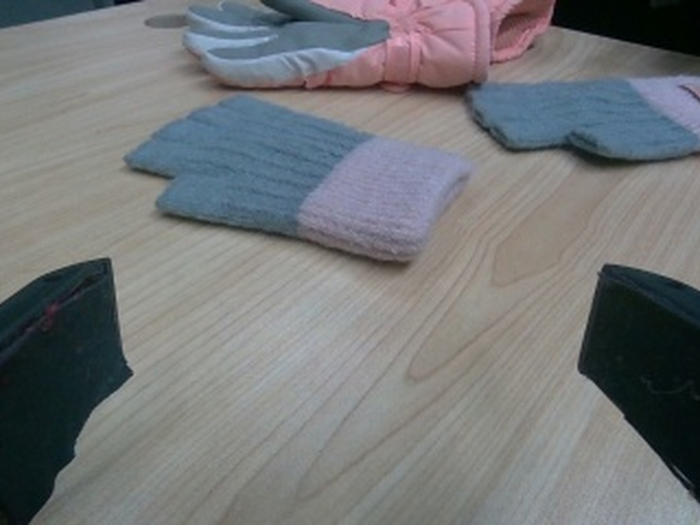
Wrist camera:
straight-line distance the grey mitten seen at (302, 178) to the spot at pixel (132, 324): 10.0 cm.
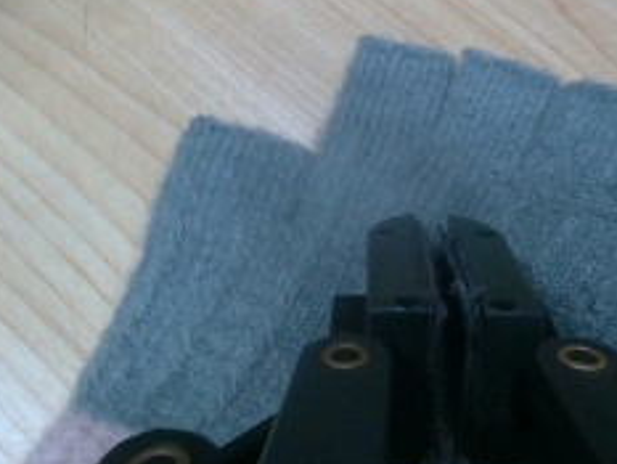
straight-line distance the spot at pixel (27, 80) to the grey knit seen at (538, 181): 12.4 cm.
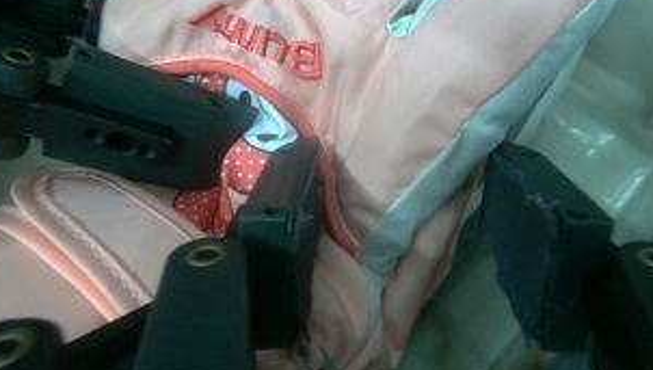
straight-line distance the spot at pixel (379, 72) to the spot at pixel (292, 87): 1.9 cm.
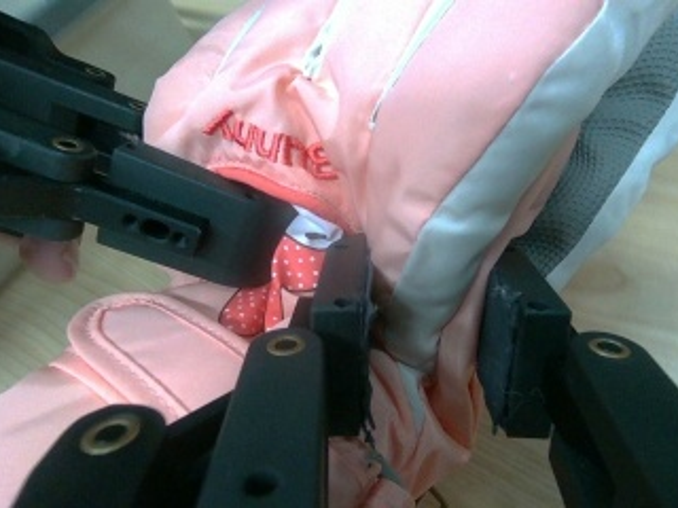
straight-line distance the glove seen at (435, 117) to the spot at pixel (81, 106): 8.0 cm.
